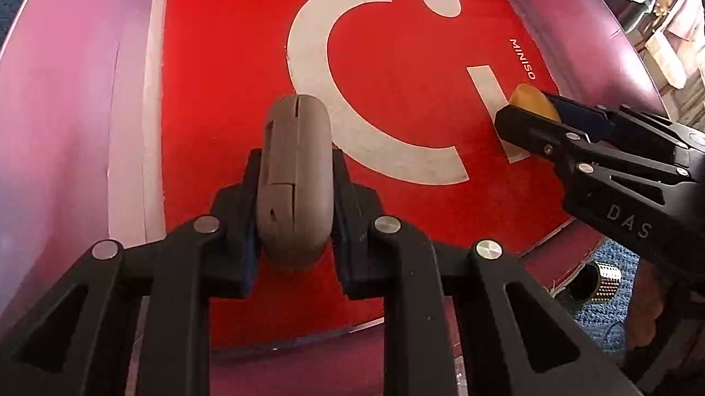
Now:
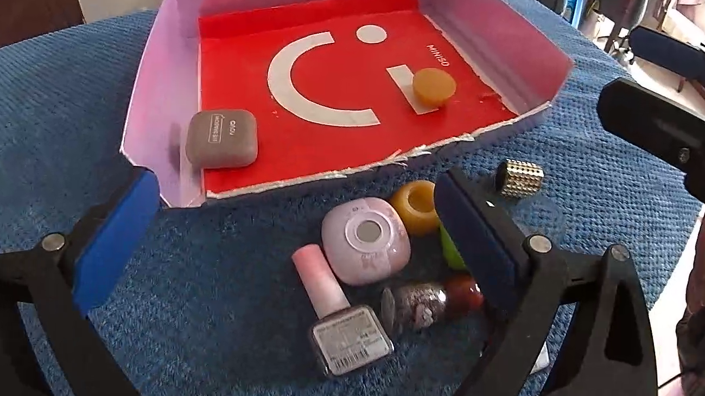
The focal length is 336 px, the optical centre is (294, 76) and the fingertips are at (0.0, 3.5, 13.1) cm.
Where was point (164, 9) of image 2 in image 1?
out of view
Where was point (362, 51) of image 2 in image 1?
[432, 26]
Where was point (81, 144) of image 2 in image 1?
out of view
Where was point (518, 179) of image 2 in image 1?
[605, 284]
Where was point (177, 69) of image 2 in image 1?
[120, 11]
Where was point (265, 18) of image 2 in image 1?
out of view
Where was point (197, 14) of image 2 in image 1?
out of view
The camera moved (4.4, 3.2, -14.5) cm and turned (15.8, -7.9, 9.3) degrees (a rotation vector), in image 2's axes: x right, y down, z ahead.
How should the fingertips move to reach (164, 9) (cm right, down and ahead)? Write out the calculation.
Match in image 1: out of view, so can't triangulate
Depth by eye ≈ 28.7 cm
Right of the camera ≈ -11.9 cm
Down from the camera ≈ -6.1 cm
From the fingertips = (right, down, depth) − fingertips = (-11.9, -6.1, 28.7) − (0.0, 3.5, 13.1) = (-11.9, -9.6, 15.6) cm
Between the fingers? no
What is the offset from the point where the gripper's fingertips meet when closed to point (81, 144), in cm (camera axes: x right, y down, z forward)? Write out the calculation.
Match in image 1: out of view, so can't triangulate
Depth by eye ≈ 24.0 cm
Right of the camera ≈ -18.2 cm
Down from the camera ≈ 5.8 cm
From the fingertips = (right, down, depth) − fingertips = (-18.2, 5.8, 24.0) − (0.0, 3.5, 13.1) = (-18.2, 2.3, 10.9) cm
Between the fingers? no
